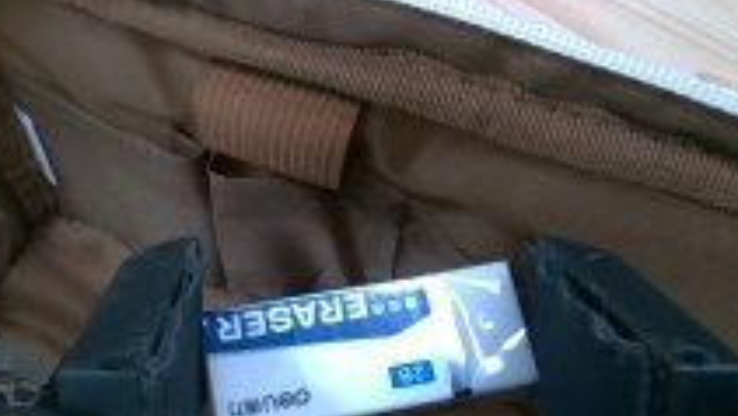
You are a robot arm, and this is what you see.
Operator: What is the depth value of the open pencil case at [610, 145]?
Robot: approx. 103 mm
Operator: Distance of the eraser at [365, 347] relative to the open pencil case at [610, 145]?
Robot: approx. 43 mm
Operator: Is the spot at [222, 180] less than 80 mm out from the lens? Yes or no?
Robot: no
Operator: Is the spot at [365, 29] further away from the camera than the spot at [592, 400]? Yes or no?
Robot: yes
Operator: In this picture, how far from the camera is the eraser at [365, 347]?
Robot: approx. 87 mm
Operator: What is the distance between the camera and the spot at [351, 309]?
Robot: approx. 88 mm
Operator: Quick sanity check: the spot at [438, 169] more than 170 mm out from the camera? Yes or no?
Robot: no
